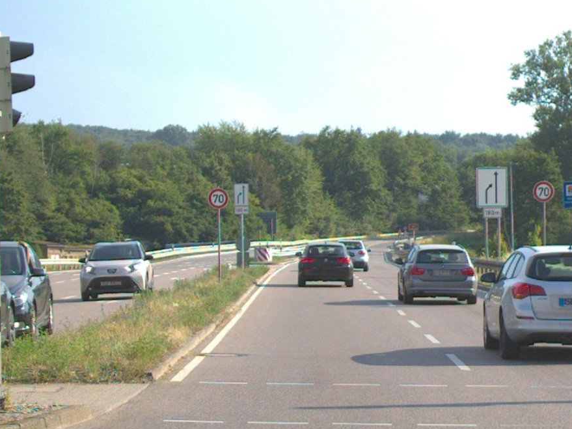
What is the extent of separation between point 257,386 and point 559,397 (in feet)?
10.7

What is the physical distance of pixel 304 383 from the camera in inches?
917

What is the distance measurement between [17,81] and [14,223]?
167cm

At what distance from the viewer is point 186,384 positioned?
22.9m

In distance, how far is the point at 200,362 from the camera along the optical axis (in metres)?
26.5

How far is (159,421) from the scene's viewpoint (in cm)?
1837

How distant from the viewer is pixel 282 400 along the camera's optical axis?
68.7ft

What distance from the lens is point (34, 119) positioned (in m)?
18.9

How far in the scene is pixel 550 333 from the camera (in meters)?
27.7

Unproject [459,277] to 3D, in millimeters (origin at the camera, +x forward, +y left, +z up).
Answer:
(51743, -4046, -1453)

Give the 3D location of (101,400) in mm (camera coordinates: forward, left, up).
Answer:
(20385, 1686, -1679)

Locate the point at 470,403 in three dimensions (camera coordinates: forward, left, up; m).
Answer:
(20.62, -1.71, -1.74)

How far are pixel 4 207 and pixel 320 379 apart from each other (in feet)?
23.0

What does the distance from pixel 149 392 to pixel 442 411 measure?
3.31 meters

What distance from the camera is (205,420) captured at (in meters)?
18.5

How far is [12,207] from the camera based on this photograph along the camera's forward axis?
17.5 m
